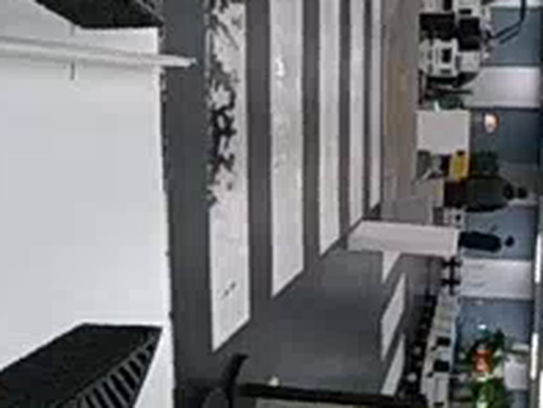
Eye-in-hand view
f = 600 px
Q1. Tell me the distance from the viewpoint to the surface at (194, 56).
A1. That's 2356 mm.

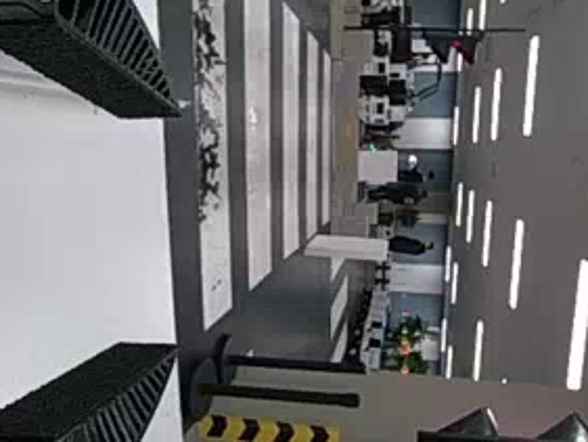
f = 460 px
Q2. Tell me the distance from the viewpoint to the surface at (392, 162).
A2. That's 8676 mm.

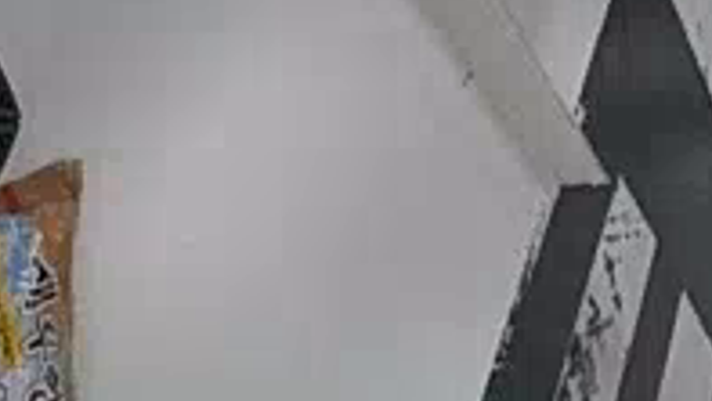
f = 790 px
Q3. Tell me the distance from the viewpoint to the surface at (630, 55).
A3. That's 2764 mm.

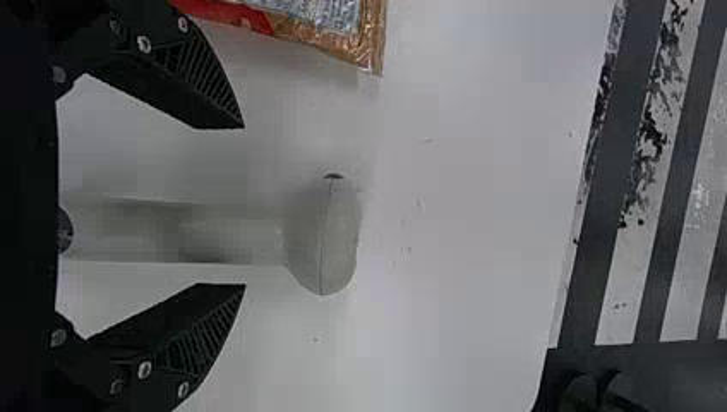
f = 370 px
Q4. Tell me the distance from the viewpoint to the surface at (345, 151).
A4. That's 268 mm.

